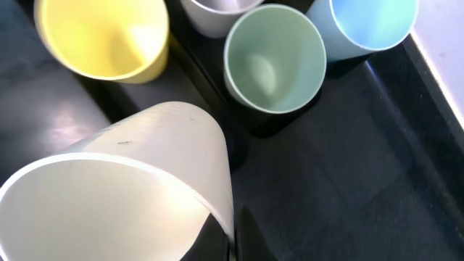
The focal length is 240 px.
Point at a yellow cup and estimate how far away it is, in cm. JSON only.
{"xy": [104, 35], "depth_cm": 20.6}
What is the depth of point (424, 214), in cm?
29.4
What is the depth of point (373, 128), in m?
0.276
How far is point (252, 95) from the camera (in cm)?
25.0
